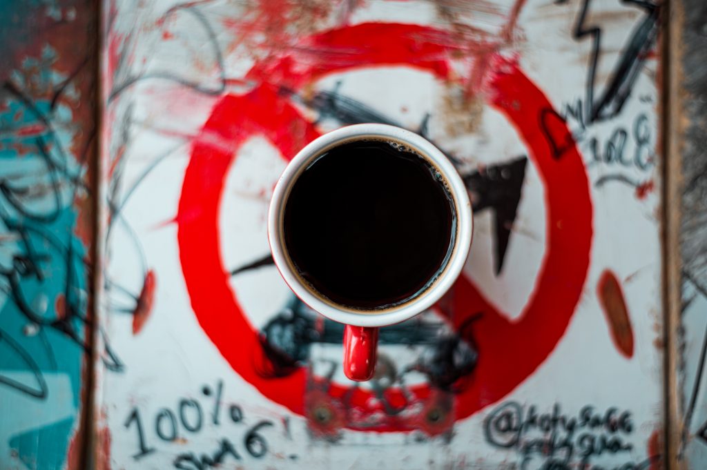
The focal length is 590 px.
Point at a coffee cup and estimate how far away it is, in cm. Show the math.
Position in the image: (369, 232)
Endpoints: (356, 380), (378, 123)
Span in the image = √((378 - 356)² + (380 - 123)²) = 258 px
Real span ≈ 11.0 cm
Depth = focal length · real span / span in the image = 590 · 11.0 / 258 = 25.2 cm
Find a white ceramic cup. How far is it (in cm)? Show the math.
Position in the image: (373, 317)
Endpoints: (358, 380), (380, 123)
Span in the image = √((380 - 358)² + (380 - 123)²) = 258 px
Real span ≈ 10.6 cm
Depth = focal length · real span / span in the image = 590 · 10.6 / 258 = 24.2 cm
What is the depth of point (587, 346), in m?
0.309
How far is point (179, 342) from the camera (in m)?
0.303
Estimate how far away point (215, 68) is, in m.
0.306
